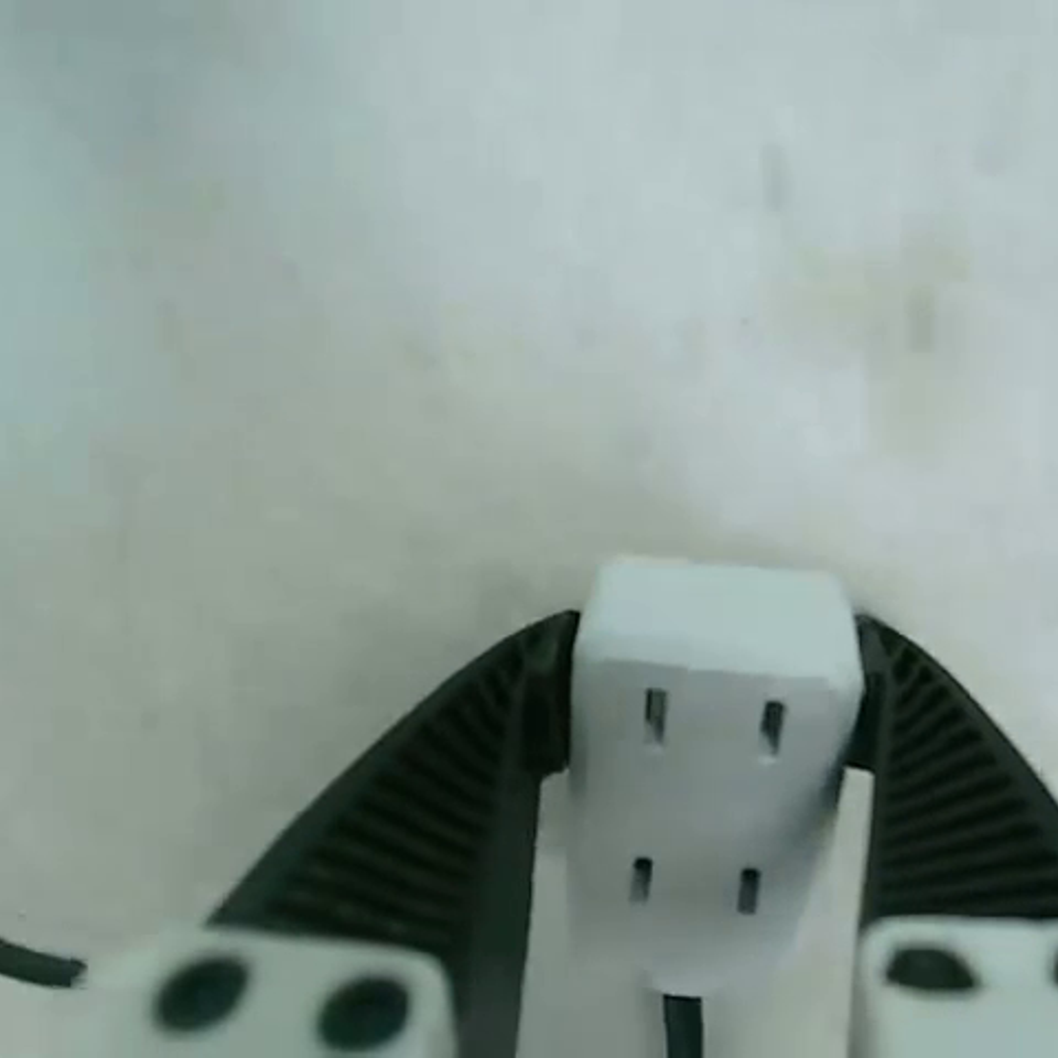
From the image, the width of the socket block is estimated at 1.3 inches.
